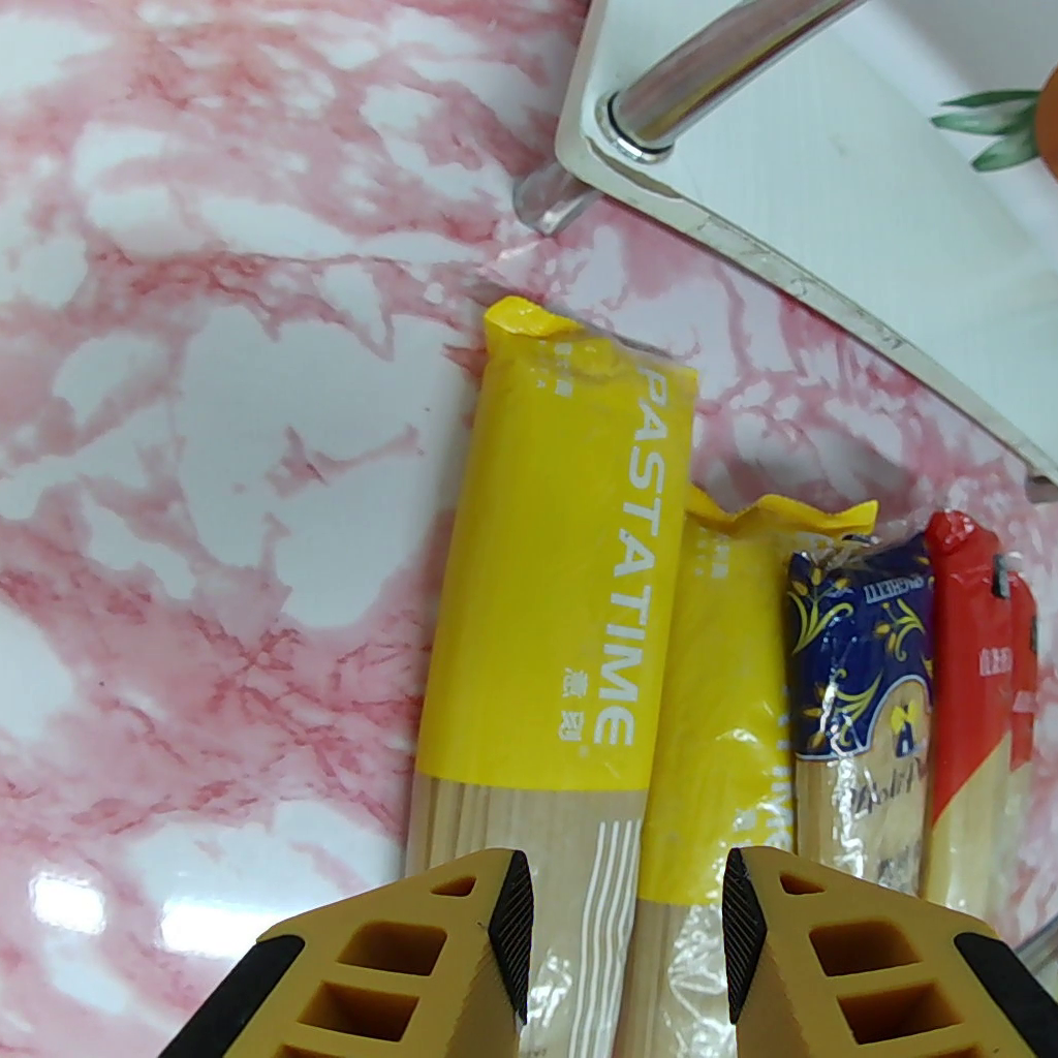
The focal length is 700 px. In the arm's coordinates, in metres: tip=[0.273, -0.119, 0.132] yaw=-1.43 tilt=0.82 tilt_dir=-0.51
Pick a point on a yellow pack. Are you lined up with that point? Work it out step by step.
Yellow pack: pixel (549, 648)
Going straight down, the gripper lands at: (355, 735)
Gap right in the picture ≈ 0.052 m
Gap up in the picture ≈ 0.029 m
Picture right, in the arm's axes = (cos(yaw), sin(yaw)) = (cos(-1.43), sin(-1.43)) = (0.140, -0.990)
Picture up, in the arm's axes = (-sin(yaw), cos(yaw)) = (0.990, 0.140)
Move = gap right × picture right + gap up × picture up = 0.052 × (0.140, -0.990) + 0.029 × (0.990, 0.140) = (0.036, -0.047) m
New position = tip + move = (0.273, -0.119) + (0.036, -0.047) = (0.309, -0.166) m
Distance to move = √(0.036² + (-0.047)²) = 0.059 m
Lined up (within 0.02 m)? 0.059 ≥ 0.02, so no
